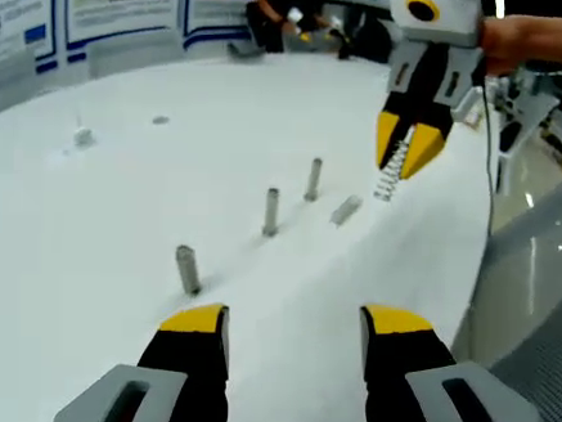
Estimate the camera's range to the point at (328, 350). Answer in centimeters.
about 20.7 cm
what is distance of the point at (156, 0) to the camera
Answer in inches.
about 58.3 in
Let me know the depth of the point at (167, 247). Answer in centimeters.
about 27.1 cm
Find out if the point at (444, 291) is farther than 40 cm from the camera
no
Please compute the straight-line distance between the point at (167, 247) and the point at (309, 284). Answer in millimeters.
about 150 mm
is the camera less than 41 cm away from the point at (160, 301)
yes
